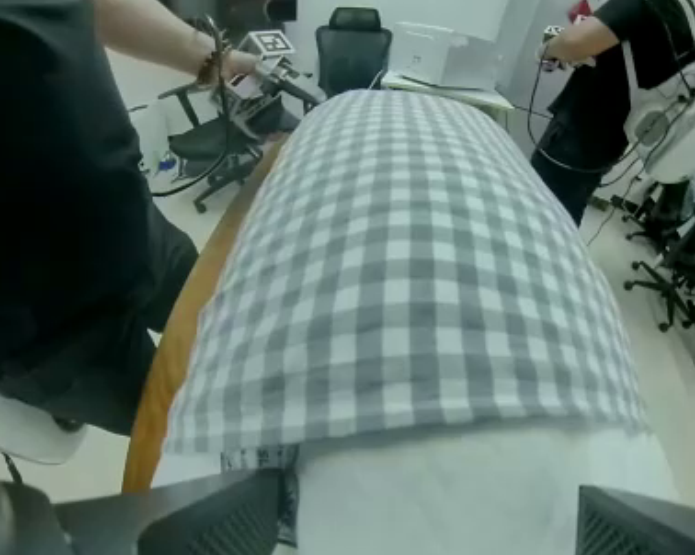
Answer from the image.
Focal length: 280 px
Operator: I'd like the distance from the camera to the spot at column 239, row 171.
[A] 105.7 centimeters [B] 183.8 centimeters
Robot: [B]
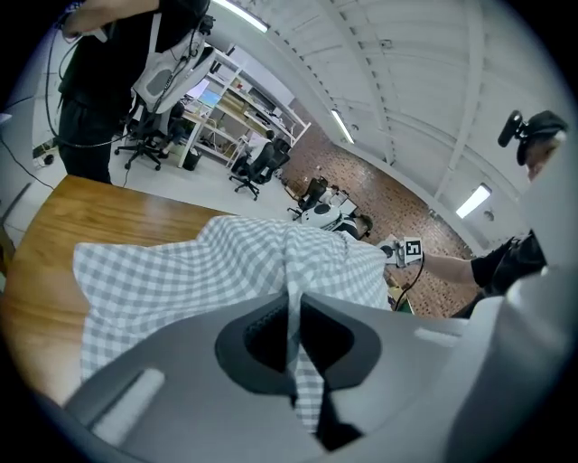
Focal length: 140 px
Operator: I'd like the distance from the camera to the spot at column 257, row 150.
[A] 196.2 centimeters [B] 560.8 centimeters [C] 331.8 centimeters
Robot: [A]
